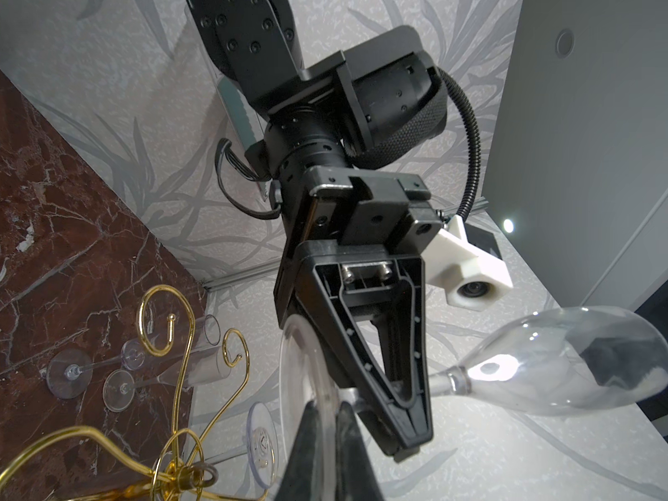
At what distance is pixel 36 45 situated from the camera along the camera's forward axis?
0.483m

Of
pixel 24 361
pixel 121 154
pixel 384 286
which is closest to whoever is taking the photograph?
pixel 384 286

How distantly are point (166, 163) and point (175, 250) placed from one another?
0.281 meters

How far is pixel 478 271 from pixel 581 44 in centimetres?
183.0

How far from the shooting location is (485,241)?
18.8cm

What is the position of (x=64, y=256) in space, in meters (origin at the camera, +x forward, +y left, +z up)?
(0.470, 0.468, -0.010)

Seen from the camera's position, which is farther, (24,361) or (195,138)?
(195,138)

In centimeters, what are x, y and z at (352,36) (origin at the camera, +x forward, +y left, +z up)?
(56.6, -3.4, 39.9)

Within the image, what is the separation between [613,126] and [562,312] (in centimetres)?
170.5

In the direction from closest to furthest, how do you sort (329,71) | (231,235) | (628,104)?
(329,71) → (231,235) → (628,104)

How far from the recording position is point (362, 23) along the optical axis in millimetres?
555

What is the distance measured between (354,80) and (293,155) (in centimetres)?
6.2

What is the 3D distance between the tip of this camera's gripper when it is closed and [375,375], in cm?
3.3

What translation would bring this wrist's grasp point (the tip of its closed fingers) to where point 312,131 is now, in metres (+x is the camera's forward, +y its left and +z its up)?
(0.094, 0.010, 0.125)

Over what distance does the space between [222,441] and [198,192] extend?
23.12 inches

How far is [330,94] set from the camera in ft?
0.661

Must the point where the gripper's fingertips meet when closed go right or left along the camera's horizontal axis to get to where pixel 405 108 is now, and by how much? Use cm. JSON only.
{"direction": "right", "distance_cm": 5.0}

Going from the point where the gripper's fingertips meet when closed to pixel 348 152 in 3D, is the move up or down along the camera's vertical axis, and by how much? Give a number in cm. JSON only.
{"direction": "up", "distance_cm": 11.8}

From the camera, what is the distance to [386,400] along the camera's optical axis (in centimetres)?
11.6

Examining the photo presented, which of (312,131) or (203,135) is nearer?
(312,131)

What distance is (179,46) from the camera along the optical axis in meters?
0.525

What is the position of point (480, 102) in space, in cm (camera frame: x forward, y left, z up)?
(70.6, -35.7, 34.0)

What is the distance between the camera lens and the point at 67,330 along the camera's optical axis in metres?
0.446

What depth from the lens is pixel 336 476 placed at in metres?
0.070

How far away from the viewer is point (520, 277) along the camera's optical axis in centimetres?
76.9

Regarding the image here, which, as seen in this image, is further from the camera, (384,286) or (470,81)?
(470,81)

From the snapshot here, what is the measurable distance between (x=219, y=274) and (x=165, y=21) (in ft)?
2.150
